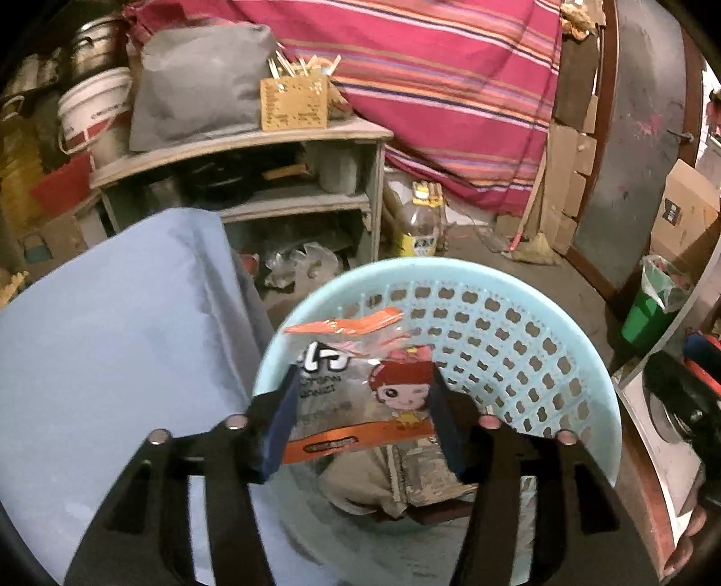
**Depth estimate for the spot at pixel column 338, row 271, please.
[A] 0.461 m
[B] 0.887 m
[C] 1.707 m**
[B]

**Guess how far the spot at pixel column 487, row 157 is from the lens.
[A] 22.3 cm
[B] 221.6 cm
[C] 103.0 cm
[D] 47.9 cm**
[C]

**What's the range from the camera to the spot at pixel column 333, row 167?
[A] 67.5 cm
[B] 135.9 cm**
[A]

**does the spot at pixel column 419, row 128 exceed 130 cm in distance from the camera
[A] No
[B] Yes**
[A]

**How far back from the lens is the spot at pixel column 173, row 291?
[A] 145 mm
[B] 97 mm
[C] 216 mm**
[C]

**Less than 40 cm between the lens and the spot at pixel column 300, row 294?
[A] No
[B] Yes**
[A]

